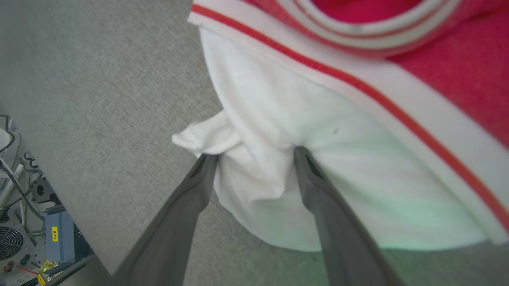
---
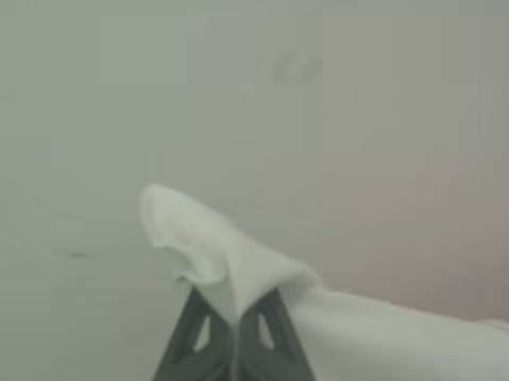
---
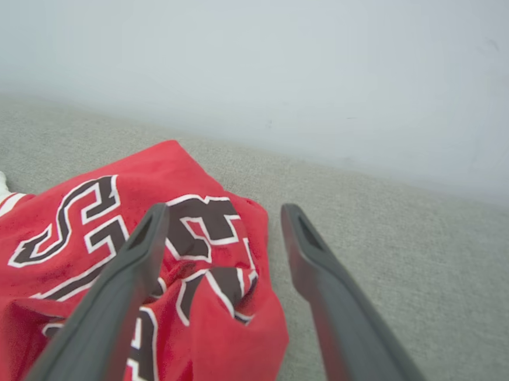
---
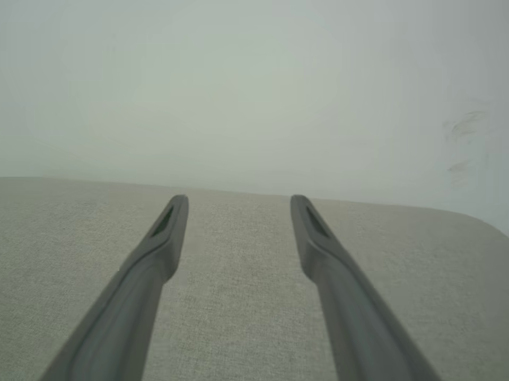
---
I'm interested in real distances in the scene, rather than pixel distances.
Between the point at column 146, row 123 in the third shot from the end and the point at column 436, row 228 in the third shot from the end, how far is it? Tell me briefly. Looks like 16.0 cm.
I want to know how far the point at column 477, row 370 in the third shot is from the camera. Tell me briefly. 17.6 cm from the camera.
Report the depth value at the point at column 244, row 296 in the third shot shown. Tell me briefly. About 14.6 cm from the camera.
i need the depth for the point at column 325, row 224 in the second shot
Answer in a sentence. It's about 27.6 cm away.
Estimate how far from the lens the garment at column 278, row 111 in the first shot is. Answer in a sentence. It's 8.9 cm away.
